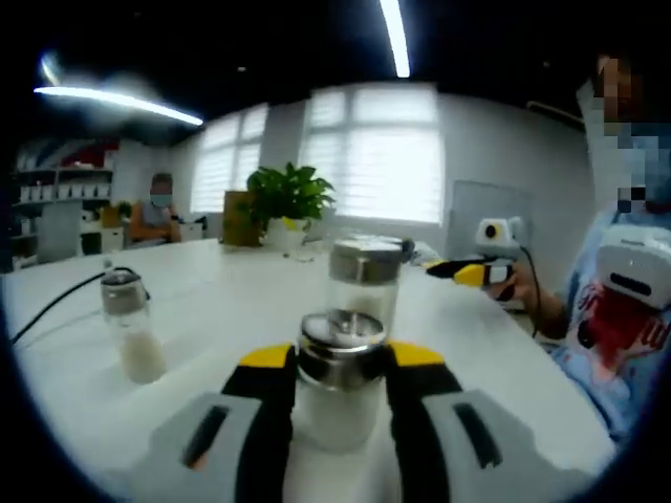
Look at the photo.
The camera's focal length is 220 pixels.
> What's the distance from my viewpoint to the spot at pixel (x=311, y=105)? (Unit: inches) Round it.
97
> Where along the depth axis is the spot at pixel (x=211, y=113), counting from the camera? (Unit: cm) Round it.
305
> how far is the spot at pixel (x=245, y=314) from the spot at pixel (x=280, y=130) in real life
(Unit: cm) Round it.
303
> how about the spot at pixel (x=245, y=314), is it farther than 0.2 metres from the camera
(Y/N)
Y
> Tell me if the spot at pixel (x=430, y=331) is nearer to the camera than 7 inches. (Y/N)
N
